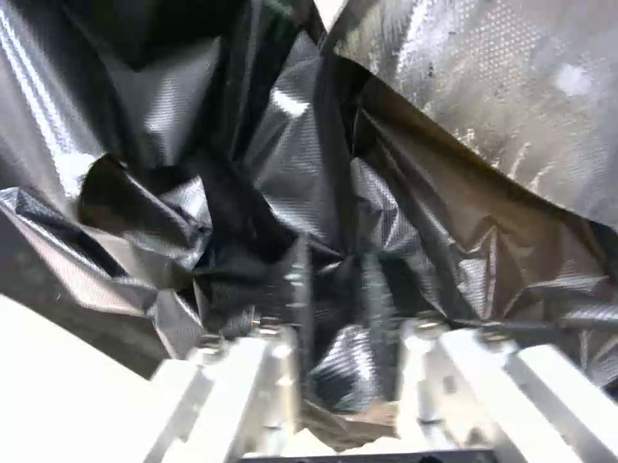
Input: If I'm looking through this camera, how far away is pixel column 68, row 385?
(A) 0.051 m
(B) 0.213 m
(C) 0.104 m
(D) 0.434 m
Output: B
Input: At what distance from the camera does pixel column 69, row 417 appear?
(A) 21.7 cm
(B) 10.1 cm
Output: A
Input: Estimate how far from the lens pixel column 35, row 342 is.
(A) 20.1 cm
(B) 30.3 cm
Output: A
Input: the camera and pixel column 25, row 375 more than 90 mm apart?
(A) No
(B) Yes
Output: B
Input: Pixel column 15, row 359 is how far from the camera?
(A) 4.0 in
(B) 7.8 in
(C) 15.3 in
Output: B
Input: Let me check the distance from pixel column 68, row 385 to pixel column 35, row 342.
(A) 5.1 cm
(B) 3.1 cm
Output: B
